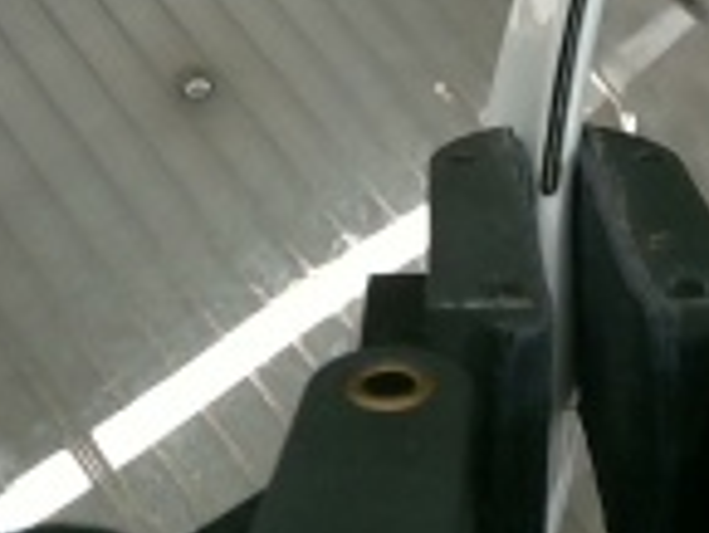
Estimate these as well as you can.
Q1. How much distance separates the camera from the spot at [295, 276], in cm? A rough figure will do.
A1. 21

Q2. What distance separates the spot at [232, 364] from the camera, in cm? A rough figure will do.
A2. 20

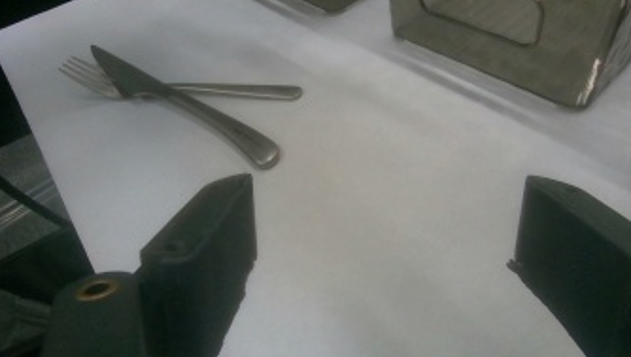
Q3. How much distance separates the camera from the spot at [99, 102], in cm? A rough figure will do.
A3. 33

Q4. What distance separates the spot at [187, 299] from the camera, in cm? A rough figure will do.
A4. 7

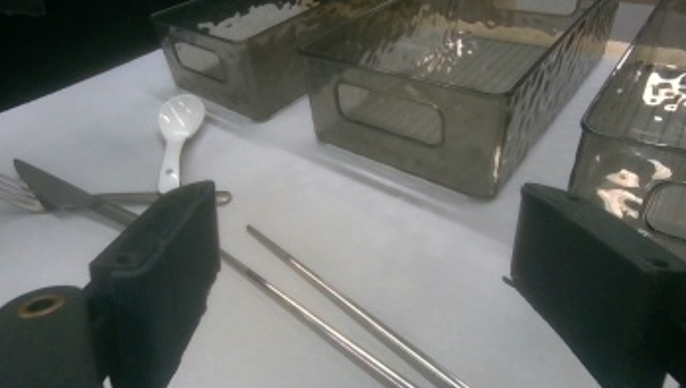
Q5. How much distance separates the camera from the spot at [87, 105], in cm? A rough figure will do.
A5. 44

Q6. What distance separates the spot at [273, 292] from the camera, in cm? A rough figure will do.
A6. 24

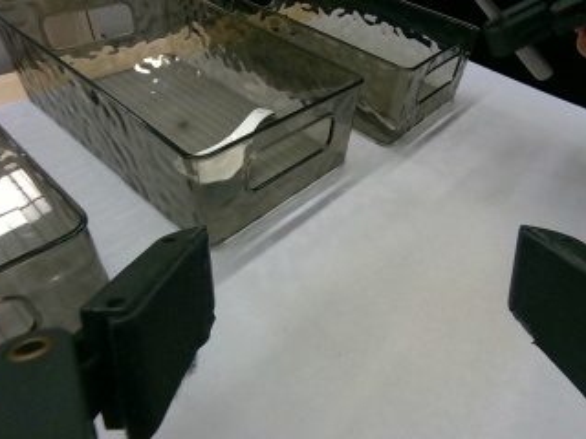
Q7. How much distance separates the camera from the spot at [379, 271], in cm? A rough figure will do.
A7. 26

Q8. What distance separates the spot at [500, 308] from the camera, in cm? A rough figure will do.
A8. 24

